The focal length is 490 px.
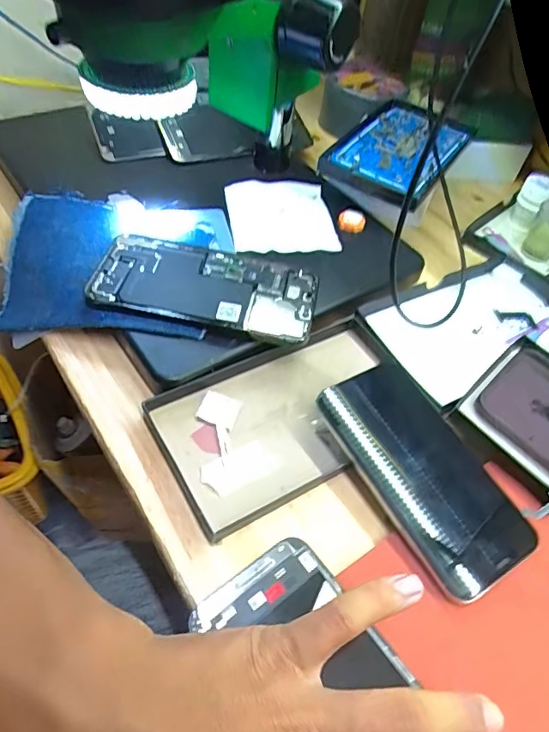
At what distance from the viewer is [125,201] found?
1.356 ft

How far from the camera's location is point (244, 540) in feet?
0.93

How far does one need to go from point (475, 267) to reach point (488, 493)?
0.22 meters

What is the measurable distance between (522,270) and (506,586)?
0.934 ft

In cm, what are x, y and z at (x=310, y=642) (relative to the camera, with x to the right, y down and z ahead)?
(1.4, 10.7, 19.0)

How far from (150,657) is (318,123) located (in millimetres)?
574

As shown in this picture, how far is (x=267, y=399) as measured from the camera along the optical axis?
336mm

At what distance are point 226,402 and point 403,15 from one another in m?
0.51

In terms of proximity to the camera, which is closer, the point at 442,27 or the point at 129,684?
the point at 129,684

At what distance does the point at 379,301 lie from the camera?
38.3cm

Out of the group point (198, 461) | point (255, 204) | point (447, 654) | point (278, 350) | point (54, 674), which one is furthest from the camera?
point (255, 204)

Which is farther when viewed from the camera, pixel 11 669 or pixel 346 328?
pixel 346 328

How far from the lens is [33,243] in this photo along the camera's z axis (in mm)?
378

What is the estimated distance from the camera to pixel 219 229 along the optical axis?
0.41 meters

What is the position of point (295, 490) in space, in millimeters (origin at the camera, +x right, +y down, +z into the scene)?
(12, 73, 288)

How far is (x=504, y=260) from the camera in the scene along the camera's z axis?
0.44m

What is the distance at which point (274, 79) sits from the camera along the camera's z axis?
0.37 metres

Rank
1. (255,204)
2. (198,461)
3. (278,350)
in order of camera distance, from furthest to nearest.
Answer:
(255,204) → (278,350) → (198,461)

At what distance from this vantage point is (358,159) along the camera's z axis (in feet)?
1.45

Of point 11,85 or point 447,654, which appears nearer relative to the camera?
point 447,654

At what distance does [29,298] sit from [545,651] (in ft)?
1.29

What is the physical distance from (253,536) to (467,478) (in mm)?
132

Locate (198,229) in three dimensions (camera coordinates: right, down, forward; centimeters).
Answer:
(-6.3, -11.3, 40.6)
